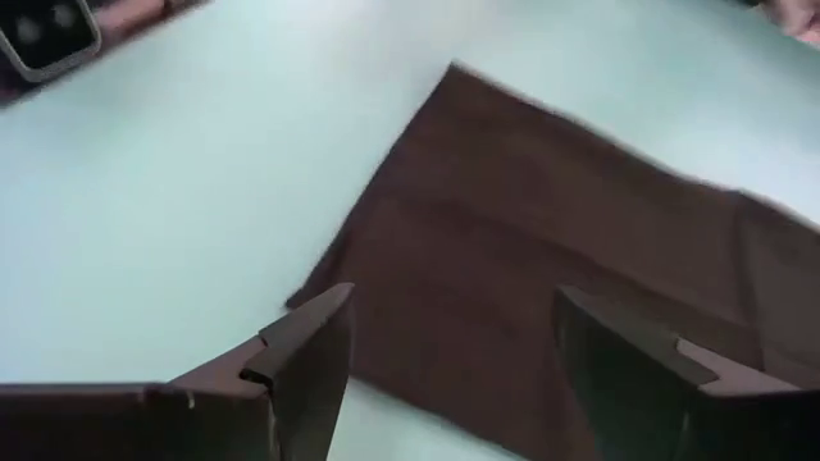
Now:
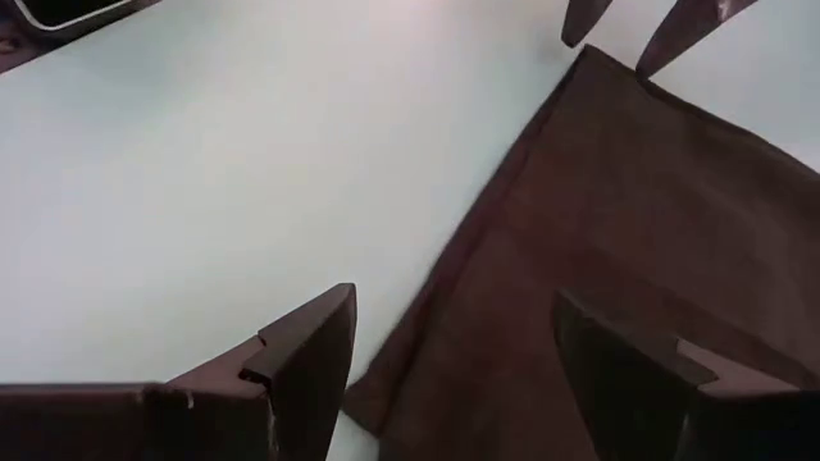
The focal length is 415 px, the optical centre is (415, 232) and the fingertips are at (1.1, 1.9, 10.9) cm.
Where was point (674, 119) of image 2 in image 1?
[518, 112]
